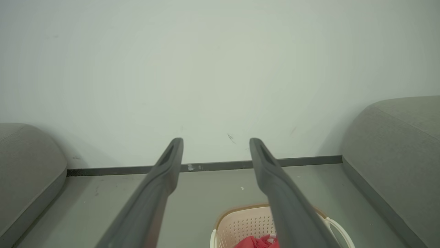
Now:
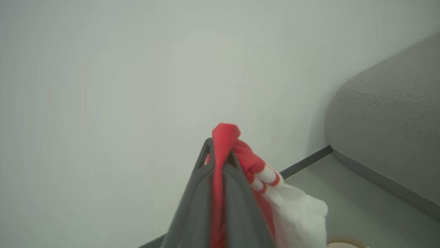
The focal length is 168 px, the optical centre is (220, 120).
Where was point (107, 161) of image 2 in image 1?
[166, 92]
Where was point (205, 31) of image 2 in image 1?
[271, 19]
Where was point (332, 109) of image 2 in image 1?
[354, 120]
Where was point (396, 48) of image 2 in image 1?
out of view
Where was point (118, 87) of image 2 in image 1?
[194, 41]
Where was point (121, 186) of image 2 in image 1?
[167, 114]
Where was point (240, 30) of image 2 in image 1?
[299, 26]
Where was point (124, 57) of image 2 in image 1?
[206, 21]
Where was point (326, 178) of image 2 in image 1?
[325, 179]
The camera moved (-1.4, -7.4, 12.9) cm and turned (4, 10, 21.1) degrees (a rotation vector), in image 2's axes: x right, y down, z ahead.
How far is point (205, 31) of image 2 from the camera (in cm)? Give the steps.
Same point in image 1: (271, 19)
Lens distortion: small
Without the rotation = (271, 19) rotated by (-4, -10, -21.1) degrees = (205, 30)
Parallax in y = 30 − 31 = -1 px, too small to triangulate
Depth by eye ≈ 38.8 cm
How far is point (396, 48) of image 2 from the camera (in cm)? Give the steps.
Same point in image 1: out of view, so can't triangulate
Depth by eye ≈ 59.2 cm
